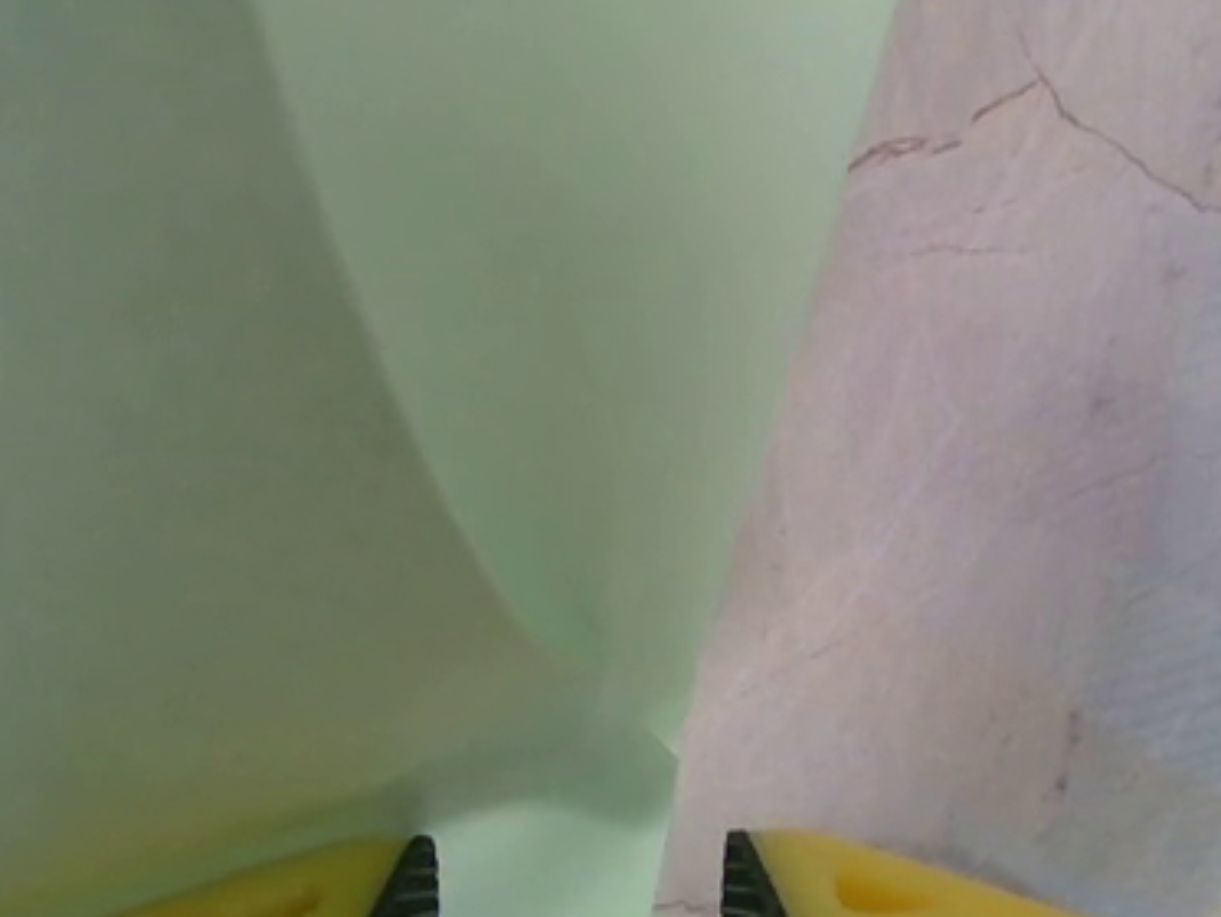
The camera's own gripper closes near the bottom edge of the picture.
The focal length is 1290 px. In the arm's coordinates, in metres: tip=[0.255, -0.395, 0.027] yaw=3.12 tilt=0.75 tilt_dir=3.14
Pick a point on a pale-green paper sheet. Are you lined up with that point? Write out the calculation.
Pale-green paper sheet: at (276, 191)
Going straight down, the gripper lands at: (493, 829)
Error right in the image ≈ -0.013 m
Error up in the image ≈ 0.054 m
Image right, in the arm's axes = (cos(yaw), sin(yaw)) = (cos(3.12), sin(3.12)) = (-1.000, 0.022)
Image up, in the arm's axes = (-sin(yaw), cos(yaw)) = (-0.022, -1.000)
Move = error right · image right + error up · image up = -0.013 · (-1.000, 0.022) + 0.054 · (-0.022, -1.000) = (0.012, -0.054) m
Target = tip + move = (0.255, -0.395) + (0.012, -0.054) = (0.267, -0.449) m
Length of the move = √(0.012² + (-0.054)²) = 0.055 m
Lined up (within 0.02 m)? 0.055 ≥ 0.02, so no
